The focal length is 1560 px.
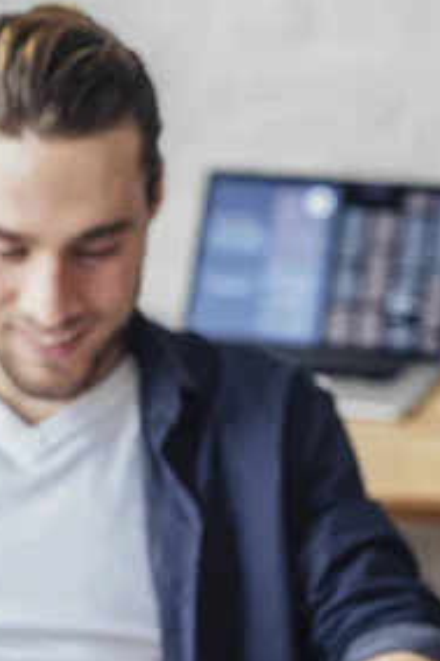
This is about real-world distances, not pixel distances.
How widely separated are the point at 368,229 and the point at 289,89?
251 millimetres

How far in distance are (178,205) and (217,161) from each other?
0.29ft

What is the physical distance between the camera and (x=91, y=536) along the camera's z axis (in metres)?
1.35

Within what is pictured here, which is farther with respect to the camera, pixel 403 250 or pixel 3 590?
pixel 403 250

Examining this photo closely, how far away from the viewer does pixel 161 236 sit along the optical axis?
2308 millimetres

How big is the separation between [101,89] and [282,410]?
340 mm

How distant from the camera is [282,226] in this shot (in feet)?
7.07

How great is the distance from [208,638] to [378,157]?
1075 millimetres

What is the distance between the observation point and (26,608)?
1.32 metres

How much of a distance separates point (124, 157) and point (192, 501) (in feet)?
1.02

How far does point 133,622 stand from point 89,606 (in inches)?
1.6

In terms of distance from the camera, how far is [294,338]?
6.95 feet

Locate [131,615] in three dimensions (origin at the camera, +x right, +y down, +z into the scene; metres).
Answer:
(-0.08, 0.25, 1.34)

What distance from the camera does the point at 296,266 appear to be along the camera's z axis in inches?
84.2

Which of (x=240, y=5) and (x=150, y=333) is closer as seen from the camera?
(x=150, y=333)

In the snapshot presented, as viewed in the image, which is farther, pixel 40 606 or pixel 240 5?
pixel 240 5

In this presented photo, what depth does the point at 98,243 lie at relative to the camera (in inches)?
52.0

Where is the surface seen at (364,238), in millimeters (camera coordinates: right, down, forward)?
(198, -126, 2145)

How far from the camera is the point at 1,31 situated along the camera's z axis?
4.34 feet

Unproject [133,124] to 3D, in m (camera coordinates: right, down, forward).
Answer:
(-0.07, -0.17, 1.32)

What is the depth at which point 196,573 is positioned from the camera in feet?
4.41
